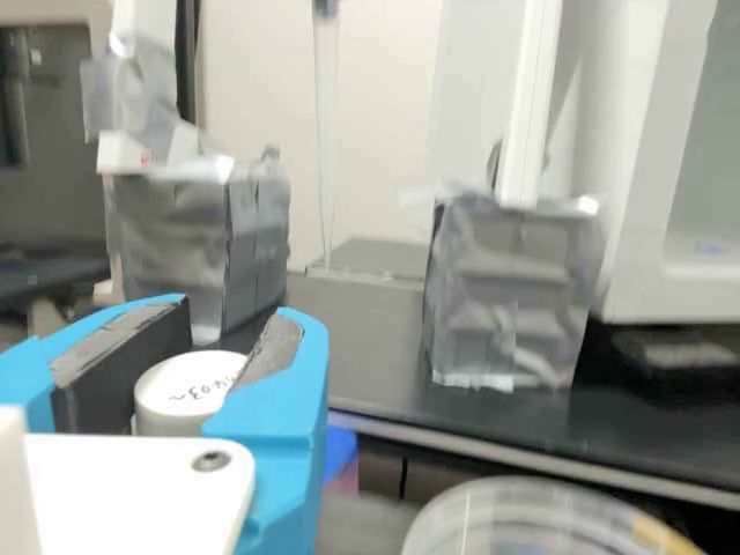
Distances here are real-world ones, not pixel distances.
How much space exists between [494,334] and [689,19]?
0.208m

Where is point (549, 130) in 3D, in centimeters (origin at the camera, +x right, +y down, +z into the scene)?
(12.8, -10.7, 37.0)

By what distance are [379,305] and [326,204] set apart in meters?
0.157

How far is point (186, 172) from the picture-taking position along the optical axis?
343mm

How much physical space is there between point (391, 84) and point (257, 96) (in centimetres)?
32.3

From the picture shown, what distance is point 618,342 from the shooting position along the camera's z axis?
31.6 cm

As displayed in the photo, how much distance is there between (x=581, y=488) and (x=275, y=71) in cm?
112.8

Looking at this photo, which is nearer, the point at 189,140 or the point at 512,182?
the point at 512,182

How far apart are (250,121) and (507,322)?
1.051 meters

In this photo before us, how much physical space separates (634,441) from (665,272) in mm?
120

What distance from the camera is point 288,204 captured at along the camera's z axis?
1.426 feet

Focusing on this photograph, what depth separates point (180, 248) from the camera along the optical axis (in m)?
0.356

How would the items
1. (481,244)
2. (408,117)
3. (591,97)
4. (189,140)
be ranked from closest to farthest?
(481,244)
(591,97)
(189,140)
(408,117)

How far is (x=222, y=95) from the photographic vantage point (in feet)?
3.976

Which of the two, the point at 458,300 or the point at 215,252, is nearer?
the point at 458,300

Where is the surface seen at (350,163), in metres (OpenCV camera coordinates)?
(-0.055, -0.262, 1.160)

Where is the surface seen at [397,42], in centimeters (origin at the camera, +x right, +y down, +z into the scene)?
(4.8, -50.2, 108.3)

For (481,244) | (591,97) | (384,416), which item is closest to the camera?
(384,416)

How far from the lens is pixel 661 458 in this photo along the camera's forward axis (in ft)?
0.806

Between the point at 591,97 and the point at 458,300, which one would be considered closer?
the point at 458,300

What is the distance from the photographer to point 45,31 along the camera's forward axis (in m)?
0.386

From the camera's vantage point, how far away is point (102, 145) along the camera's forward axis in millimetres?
337

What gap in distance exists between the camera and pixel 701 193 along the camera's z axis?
14.55 inches
